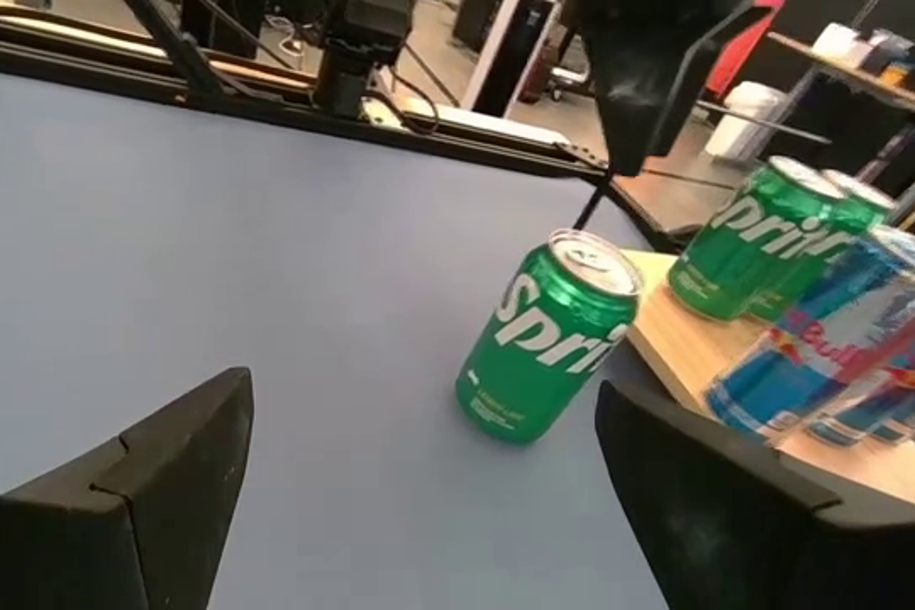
(1) The green Sprite can at (568, 307): still ahead of the fingertips after they advance 40 centimeters in the direction they face? Return a boolean.
Solution: False
(2) Side offset from my fingertips to the green canned beverage at (858, 212), in cm?
Solution: 32 centimeters to the right.
(3) The green canned beverage at (858, 212) — how far ahead of the fingertips along the approach axis, in cm?
Solution: 29 centimeters.
(4) In which direction and by how much should the end effector translate sideways to align with the green Sprite can at (568, 307), in cm?
Solution: 8 centimeters to the right.
